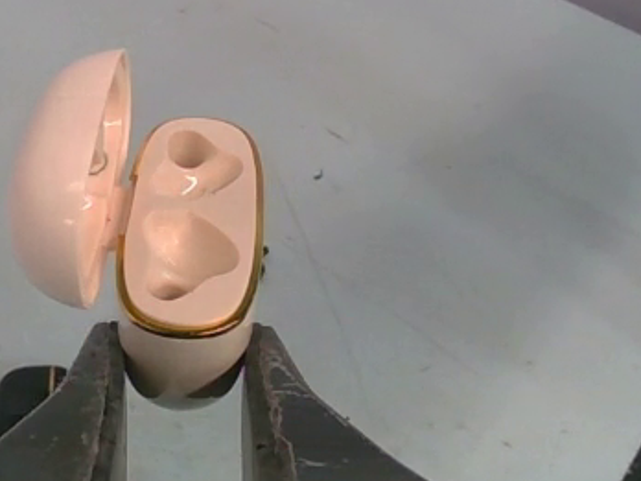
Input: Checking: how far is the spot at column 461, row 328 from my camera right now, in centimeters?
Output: The camera is 49.0 cm from the spot at column 461, row 328.
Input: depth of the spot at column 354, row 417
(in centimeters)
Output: I'd estimate 43.5 cm.
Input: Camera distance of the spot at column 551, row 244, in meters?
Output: Roughly 0.554 m.
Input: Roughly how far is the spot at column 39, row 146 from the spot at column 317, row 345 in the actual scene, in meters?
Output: Somewhere around 0.357 m.
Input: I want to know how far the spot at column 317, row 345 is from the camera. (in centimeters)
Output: That's 46.0 cm.
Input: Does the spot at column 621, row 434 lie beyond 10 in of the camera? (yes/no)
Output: Yes
